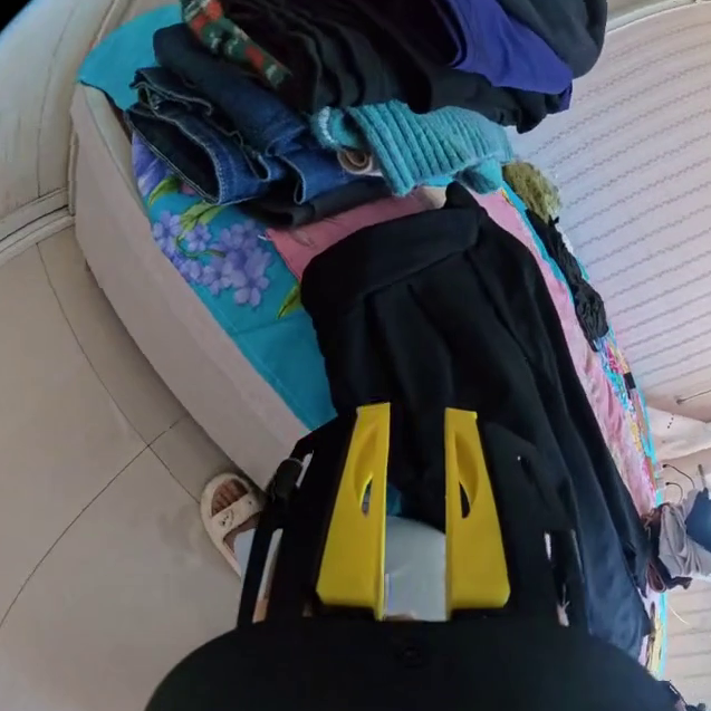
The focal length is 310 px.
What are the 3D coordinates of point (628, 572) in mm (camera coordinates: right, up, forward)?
(542, -430, 369)

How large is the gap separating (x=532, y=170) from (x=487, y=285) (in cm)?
135.2

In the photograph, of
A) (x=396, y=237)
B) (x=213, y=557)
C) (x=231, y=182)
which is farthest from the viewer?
(x=213, y=557)

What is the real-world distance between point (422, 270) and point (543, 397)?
225 millimetres

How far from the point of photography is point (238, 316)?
0.285 m

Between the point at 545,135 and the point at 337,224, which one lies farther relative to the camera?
the point at 545,135

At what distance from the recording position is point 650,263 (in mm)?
1459

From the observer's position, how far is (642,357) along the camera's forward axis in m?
1.713

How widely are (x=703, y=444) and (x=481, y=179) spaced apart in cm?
280.7

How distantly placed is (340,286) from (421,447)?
0.456 ft

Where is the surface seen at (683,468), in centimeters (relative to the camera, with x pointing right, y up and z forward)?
(253.0, -79.3, 143.8)

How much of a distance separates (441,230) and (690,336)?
2.517 m

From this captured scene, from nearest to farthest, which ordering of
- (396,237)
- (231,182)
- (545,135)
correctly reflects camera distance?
(231,182) < (396,237) < (545,135)

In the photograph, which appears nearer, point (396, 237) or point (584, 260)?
point (396, 237)

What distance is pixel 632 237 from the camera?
1.473m

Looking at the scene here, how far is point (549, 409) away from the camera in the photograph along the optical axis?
1.128 ft

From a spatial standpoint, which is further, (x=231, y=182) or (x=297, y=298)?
(x=297, y=298)

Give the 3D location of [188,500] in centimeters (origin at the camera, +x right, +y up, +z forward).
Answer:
(-39.6, -30.6, 62.5)

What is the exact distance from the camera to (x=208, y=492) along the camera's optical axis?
63.2 cm

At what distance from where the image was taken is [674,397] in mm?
1615

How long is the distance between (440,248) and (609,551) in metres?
0.547

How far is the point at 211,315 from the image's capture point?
28.4cm

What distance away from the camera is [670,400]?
64.78 inches
